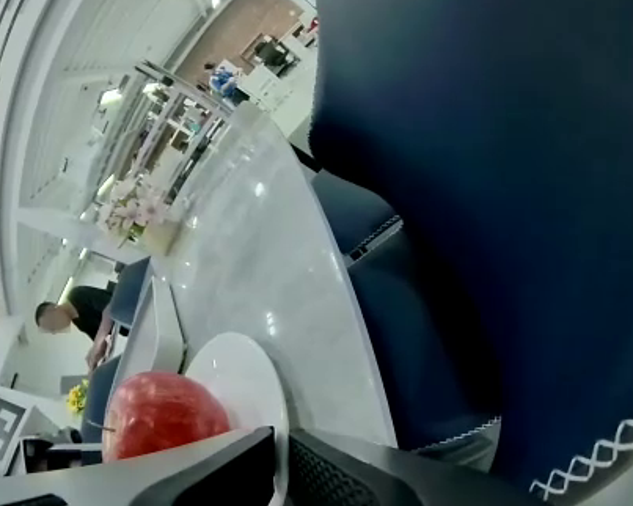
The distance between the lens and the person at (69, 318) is 1.082 meters.
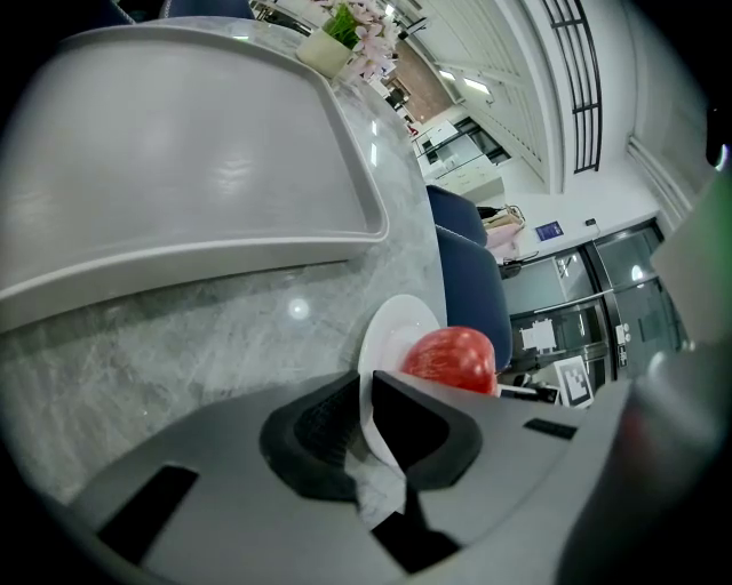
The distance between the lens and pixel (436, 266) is 0.282 meters.
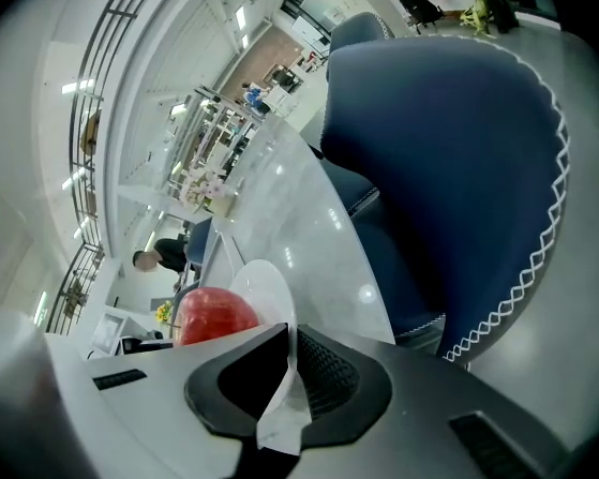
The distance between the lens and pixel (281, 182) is 0.311 meters.
